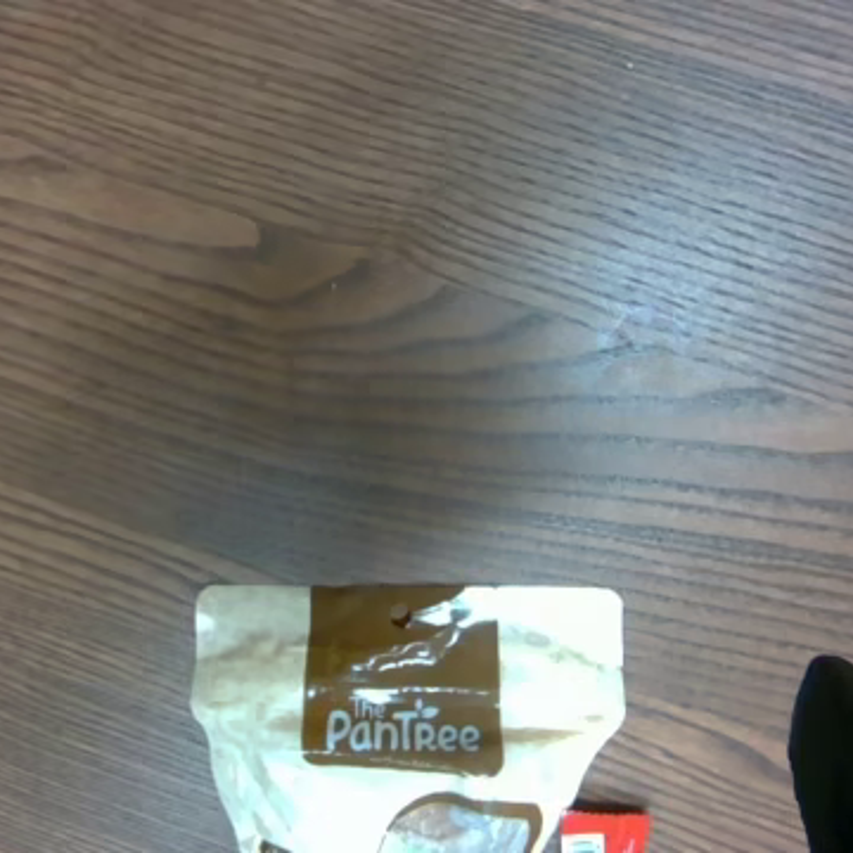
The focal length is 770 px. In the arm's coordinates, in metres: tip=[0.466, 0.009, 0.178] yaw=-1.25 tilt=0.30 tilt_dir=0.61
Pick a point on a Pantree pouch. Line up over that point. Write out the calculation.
Pantree pouch: pixel (408, 707)
Where the gripper would land: (416, 439)
Gap right in the image ≈ -0.001 m
Gap up in the image ≈ -0.094 m
Image right, in the arm's axes = (cos(yaw), sin(yaw)) = (cos(-1.25), sin(-1.25)) = (0.315, -0.949)
Image up, in the arm's axes = (-sin(yaw), cos(yaw)) = (0.949, 0.315)
Move = gap right · image right + gap up · image up = -0.001 · (0.315, -0.949) + (-0.094) · (0.949, 0.315) = (-0.090, -0.029) m
Target = tip + move = (0.466, 0.009) + (-0.090, -0.029) = (0.376, -0.020) m
Distance to move = √((-0.090)² + (-0.029)²) = 0.095 m
Lined up to begin with (within 0.02 m)? 0.095 ≥ 0.02, so no
